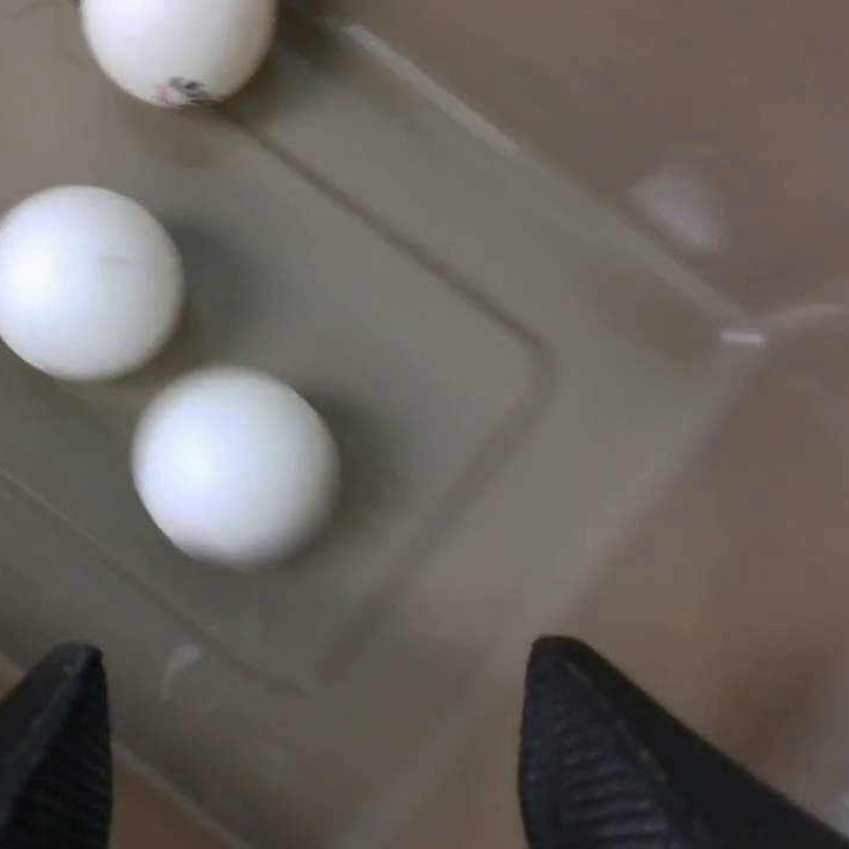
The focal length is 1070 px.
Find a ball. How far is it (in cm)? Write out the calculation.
Location: (83, 278)
Endpoints: (81, 186), (81, 380)
Size in pixels = 380 - 186 = 194 px
Real size: about 3.8 cm
Depth = focal length * real size / size in pixels = 1070 * 3.8 / 194 = 21.0 cm
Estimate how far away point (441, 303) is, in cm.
24.3
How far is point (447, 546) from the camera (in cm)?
23.9
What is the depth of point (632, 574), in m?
0.226
